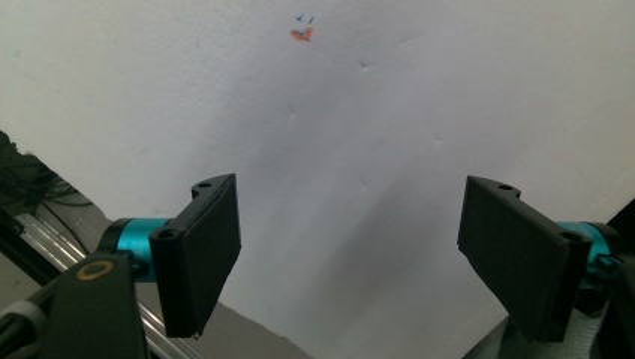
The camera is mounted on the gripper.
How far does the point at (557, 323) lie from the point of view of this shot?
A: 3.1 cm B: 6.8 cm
B
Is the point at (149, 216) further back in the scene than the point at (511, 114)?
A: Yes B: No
A
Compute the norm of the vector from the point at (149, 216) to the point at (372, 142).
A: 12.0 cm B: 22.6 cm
A
